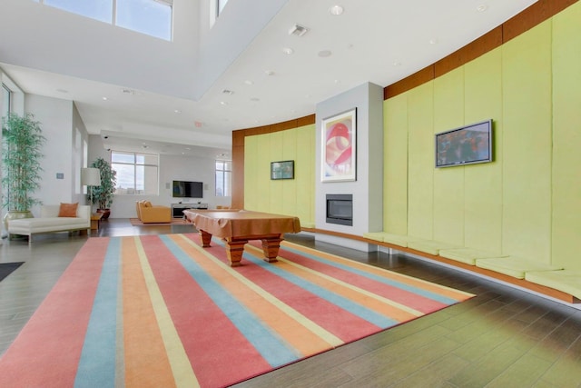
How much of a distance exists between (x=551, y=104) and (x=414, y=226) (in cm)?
250

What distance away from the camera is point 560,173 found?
2.79m

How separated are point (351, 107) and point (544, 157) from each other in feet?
11.2

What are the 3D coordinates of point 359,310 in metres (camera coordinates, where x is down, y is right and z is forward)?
(1.09, 0.65, 2.49)

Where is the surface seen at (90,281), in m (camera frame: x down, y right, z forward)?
(1.05, -2.41, 3.20)

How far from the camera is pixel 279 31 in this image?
378 centimetres

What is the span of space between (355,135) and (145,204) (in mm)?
8761

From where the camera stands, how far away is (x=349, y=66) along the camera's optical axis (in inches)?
186

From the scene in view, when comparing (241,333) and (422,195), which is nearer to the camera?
(241,333)

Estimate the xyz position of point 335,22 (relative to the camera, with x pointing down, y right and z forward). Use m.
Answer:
(-2.29, 0.60, 3.55)

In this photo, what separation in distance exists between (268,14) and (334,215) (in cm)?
407

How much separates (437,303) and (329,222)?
3.56 m

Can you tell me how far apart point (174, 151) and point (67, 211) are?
24.6ft

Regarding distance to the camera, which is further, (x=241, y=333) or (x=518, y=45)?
(x=518, y=45)

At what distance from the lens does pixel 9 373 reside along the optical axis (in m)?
1.52

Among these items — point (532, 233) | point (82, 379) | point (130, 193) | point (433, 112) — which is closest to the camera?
point (82, 379)

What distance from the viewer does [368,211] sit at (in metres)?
5.22

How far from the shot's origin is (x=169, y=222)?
10.8m

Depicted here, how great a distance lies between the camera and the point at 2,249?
190 inches

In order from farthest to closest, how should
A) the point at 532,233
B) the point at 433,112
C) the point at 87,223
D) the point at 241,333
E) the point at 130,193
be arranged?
1. the point at 130,193
2. the point at 87,223
3. the point at 433,112
4. the point at 532,233
5. the point at 241,333

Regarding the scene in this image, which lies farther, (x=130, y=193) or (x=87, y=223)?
(x=130, y=193)

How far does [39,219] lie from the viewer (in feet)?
19.0

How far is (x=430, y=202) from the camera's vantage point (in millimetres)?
4445
